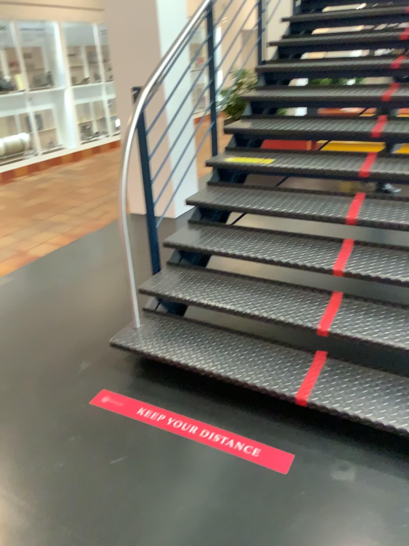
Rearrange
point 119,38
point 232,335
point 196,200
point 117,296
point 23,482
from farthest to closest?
point 119,38 > point 117,296 > point 196,200 > point 232,335 > point 23,482

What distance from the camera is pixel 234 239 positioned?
2.58 metres

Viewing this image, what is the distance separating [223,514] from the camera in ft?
5.24

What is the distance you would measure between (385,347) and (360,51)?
93.2 inches

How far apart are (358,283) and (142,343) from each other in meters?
1.17

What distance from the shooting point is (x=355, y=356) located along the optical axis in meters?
2.12

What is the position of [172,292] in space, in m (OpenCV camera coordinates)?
(-0.16, 0.13, 2.35)

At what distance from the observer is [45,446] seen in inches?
75.7

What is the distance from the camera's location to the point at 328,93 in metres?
3.13

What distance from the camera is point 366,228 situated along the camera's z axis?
2.40 meters

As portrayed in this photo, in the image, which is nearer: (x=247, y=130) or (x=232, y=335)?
(x=232, y=335)

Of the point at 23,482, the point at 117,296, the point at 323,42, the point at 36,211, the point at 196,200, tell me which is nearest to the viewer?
the point at 23,482

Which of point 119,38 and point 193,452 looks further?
point 119,38

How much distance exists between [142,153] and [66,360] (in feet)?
3.88

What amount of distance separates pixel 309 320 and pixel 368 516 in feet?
2.69

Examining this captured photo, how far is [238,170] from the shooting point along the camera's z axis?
292 cm

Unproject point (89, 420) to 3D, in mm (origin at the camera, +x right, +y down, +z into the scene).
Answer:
(-517, 693, 2043)

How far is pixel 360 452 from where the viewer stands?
5.92 feet

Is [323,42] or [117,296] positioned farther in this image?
[323,42]

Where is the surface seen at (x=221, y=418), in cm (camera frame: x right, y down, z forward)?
(8, 67, 201)

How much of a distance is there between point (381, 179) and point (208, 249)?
1.08 m

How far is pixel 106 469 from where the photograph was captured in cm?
179

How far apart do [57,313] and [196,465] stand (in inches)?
60.3
